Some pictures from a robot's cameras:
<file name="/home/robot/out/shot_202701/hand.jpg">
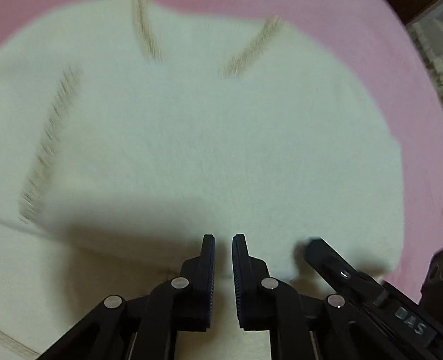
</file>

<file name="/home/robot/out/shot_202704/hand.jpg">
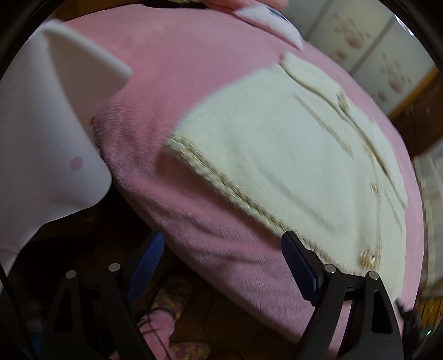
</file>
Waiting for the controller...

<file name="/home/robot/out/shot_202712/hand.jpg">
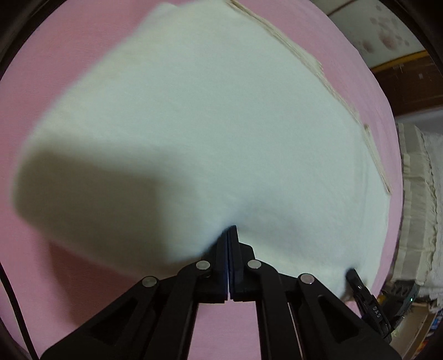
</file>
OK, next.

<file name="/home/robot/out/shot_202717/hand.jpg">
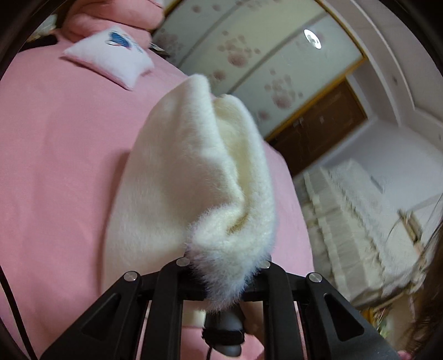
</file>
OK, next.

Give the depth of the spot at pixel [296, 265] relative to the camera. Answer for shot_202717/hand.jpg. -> 537 mm
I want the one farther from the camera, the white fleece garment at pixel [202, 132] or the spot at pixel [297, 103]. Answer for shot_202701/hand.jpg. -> The spot at pixel [297, 103]
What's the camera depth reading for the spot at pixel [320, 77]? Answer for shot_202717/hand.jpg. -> 1428 mm
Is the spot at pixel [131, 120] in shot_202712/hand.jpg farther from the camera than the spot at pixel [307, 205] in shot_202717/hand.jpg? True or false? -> False
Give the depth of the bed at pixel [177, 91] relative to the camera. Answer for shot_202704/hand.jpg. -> 191 mm
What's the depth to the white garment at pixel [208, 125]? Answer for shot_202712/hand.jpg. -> 122 mm
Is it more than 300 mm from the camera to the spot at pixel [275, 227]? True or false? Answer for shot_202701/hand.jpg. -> False
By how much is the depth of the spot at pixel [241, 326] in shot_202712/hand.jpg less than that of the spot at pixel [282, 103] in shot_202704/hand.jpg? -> 87 mm
